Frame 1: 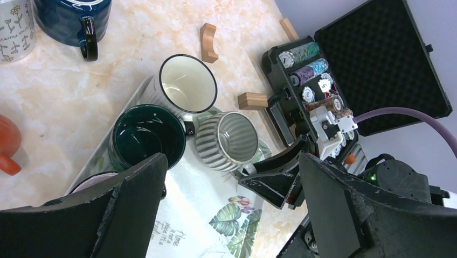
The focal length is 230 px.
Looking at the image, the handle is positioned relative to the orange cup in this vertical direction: up.
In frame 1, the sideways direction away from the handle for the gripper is right.
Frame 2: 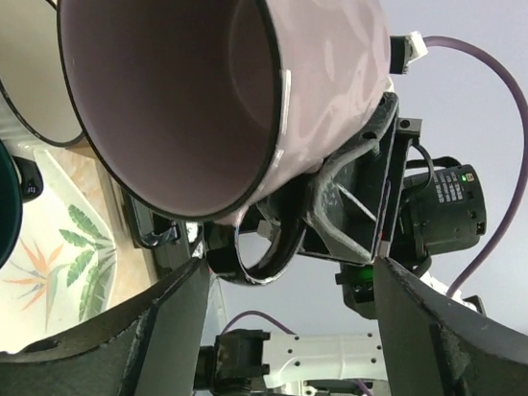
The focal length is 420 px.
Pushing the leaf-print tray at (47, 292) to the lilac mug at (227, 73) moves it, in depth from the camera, closer
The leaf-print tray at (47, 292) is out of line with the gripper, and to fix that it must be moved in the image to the right.
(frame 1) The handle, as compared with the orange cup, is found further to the right in the image.
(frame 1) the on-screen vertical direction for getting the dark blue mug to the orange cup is down
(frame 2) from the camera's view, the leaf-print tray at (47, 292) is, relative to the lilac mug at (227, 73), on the left.
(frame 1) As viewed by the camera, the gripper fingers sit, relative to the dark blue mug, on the right.
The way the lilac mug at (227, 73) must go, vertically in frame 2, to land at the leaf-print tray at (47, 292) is down.
